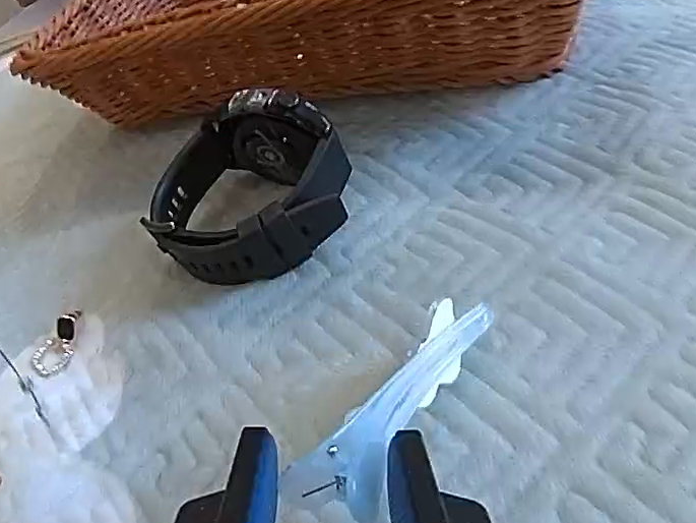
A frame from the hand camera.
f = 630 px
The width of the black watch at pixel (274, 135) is 6.9 cm.
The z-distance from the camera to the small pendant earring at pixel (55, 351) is 21.7 cm.
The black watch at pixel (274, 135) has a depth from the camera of 21.4 cm.
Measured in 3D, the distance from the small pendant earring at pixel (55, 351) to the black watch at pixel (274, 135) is 11.4 cm.
